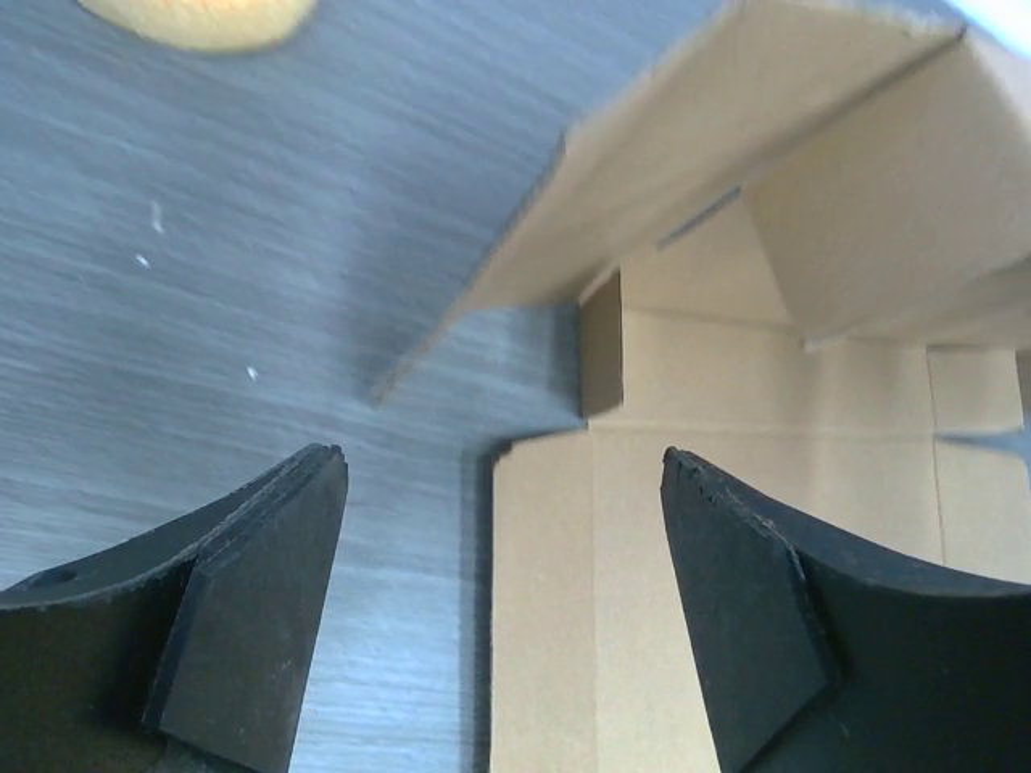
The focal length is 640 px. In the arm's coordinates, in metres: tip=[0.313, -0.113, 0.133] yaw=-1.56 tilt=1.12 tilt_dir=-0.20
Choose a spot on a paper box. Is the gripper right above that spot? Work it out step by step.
Paper box: at (796, 210)
Where the gripper would land: (389, 489)
Offset right in the image ≈ 0.082 m
Offset up in the image ≈ 0.074 m
Image right, in the arm's axes = (cos(yaw), sin(yaw)) = (cos(-1.56), sin(-1.56)) = (0.011, -1.000)
Image up, in the arm's axes = (-sin(yaw), cos(yaw)) = (1.000, 0.011)
Move = offset right · image right + offset up · image up = 0.082 · (0.011, -1.000) + 0.074 · (1.000, 0.011) = (0.075, -0.081) m
New position = tip + move = (0.313, -0.113) + (0.075, -0.081) = (0.388, -0.194) m
Length of the move = √(0.075² + (-0.081)²) = 0.110 m
Lined up (within 0.02 m)? 0.110 ≥ 0.02, so no
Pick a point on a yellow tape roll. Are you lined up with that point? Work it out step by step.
Yellow tape roll: at (198, 24)
Where the gripper would land: (389, 489)
Offset right in the image ≈ -0.083 m
Offset up in the image ≈ 0.165 m
Image right, in the arm's axes = (cos(yaw), sin(yaw)) = (cos(-1.56), sin(-1.56)) = (0.011, -1.000)
Image up, in the arm's axes = (-sin(yaw), cos(yaw)) = (1.000, 0.011)
Move = offset right · image right + offset up · image up = -0.083 · (0.011, -1.000) + 0.165 · (1.000, 0.011) = (0.164, 0.085) m
New position = tip + move = (0.313, -0.113) + (0.164, 0.085) = (0.477, -0.028) m
Length of the move = √(0.164² + 0.085²) = 0.185 m
Lined up (within 0.02 m)? 0.185 ≥ 0.02, so no
